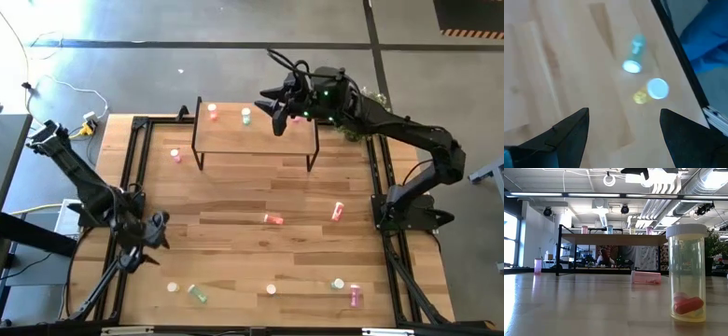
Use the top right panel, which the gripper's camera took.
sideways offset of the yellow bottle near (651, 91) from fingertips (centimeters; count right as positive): 4.7
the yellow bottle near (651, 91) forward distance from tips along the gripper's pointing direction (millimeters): 127
